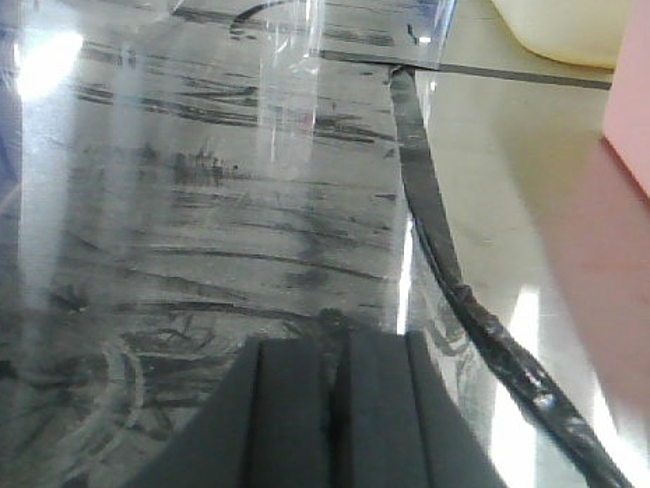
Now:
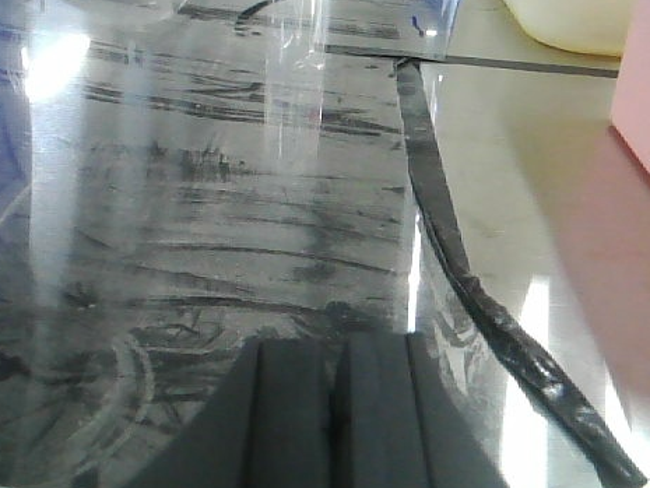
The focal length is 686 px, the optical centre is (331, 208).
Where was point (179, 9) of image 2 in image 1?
[174, 10]
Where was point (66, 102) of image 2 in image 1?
[58, 103]
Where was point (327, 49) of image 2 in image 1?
[322, 55]
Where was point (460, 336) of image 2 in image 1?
[452, 345]
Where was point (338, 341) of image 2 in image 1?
[331, 348]
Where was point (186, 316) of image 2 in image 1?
[178, 321]
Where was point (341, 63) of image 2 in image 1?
[336, 69]
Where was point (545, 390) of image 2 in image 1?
[536, 401]
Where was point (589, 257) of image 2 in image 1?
[580, 268]
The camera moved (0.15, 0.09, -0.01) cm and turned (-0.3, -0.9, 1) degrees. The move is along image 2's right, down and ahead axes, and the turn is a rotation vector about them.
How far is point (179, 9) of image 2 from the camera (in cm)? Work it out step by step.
In image 1: (174, 10)
Lens distortion: small
With the camera's turn undone = (174, 10) rotated by (0.3, 0.9, -1) degrees = (182, 9)
Disparity in x = 182 - 179 = 3 px, too small to triangulate
Estimated depth ≈ 49.6 cm
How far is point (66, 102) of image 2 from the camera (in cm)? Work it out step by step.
In image 1: (58, 103)
Lens distortion: small
With the camera's turn undone = (58, 103) rotated by (0.3, 0.9, -1) degrees = (68, 105)
Disparity in y = 105 - 102 = 3 px, too small to triangulate
Estimated depth ≈ 33.9 cm
